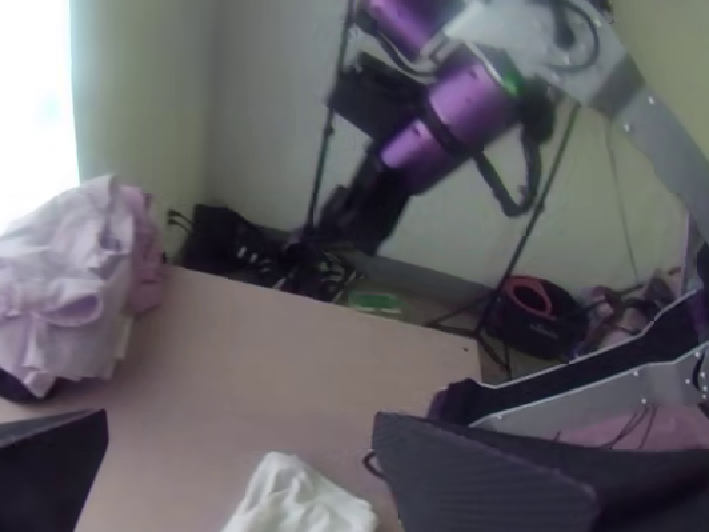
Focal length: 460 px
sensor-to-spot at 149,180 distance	1.37 m
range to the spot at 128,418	0.44 m
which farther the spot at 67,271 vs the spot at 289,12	The spot at 289,12
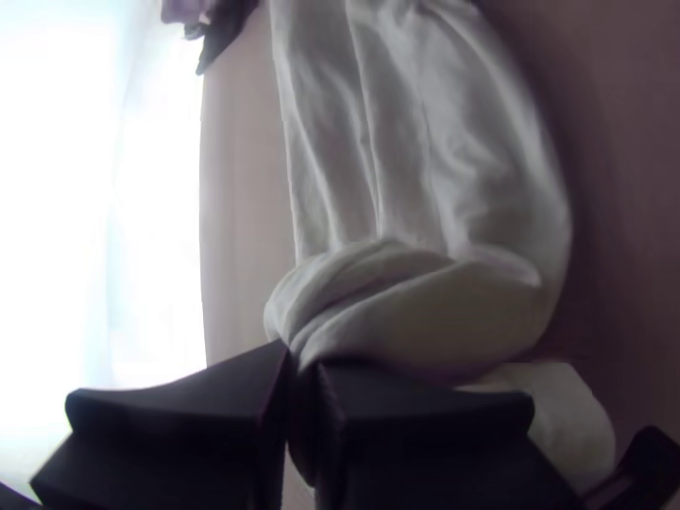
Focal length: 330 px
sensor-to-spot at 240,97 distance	0.35 m
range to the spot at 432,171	0.17 m
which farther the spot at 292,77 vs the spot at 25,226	The spot at 25,226
